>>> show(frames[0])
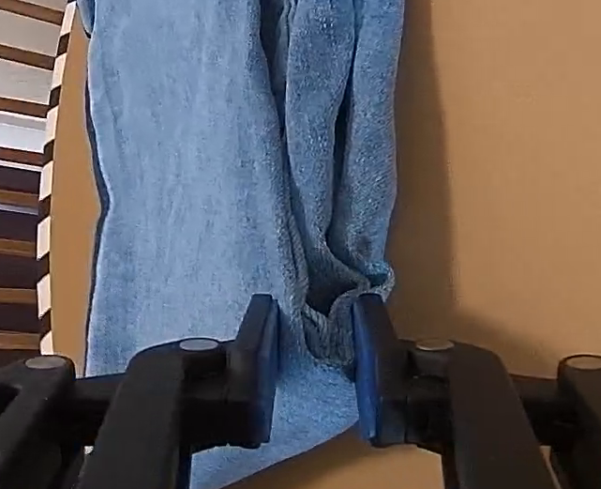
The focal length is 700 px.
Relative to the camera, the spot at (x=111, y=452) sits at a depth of 0.07 m.
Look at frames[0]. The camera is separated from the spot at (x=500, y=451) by 0.07 m.
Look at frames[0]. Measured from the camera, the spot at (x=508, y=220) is 0.18 m away.
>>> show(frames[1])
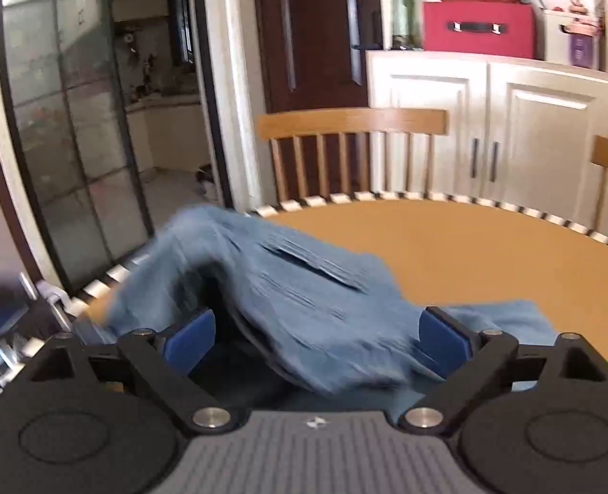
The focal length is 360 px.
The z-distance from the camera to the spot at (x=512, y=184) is 1.05 m.
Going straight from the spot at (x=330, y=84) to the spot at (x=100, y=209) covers 1.43 m.
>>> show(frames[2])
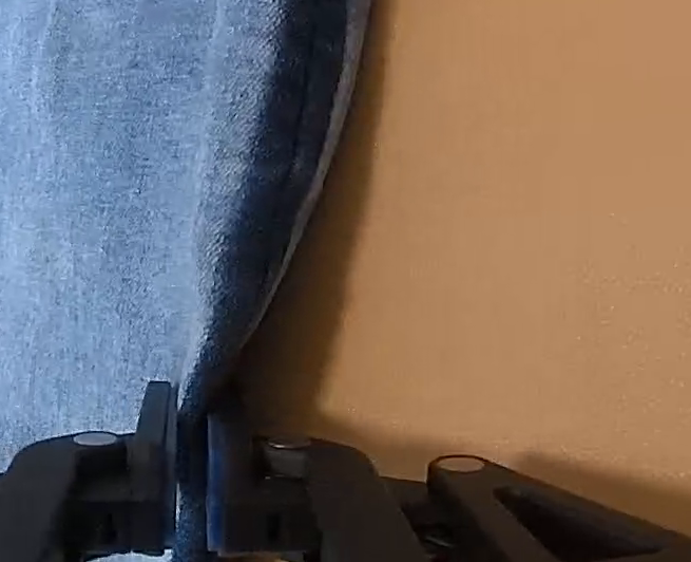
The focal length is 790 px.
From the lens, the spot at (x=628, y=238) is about 0.12 m away.
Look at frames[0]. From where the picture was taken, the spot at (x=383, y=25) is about 0.18 m away.
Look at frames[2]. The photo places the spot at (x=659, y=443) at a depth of 0.11 m.
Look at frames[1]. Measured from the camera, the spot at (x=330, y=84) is 1.83 m away.
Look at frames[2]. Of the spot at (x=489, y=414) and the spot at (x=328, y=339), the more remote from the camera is the spot at (x=328, y=339).
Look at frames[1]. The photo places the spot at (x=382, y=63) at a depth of 1.15 m.
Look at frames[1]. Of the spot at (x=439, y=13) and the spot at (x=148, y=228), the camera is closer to the spot at (x=439, y=13).
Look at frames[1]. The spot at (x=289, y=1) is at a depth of 1.71 m.
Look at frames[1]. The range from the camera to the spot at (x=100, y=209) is 1.69 m.
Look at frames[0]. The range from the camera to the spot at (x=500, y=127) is 0.18 m.
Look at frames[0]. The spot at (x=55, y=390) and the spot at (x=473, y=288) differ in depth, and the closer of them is the spot at (x=55, y=390).
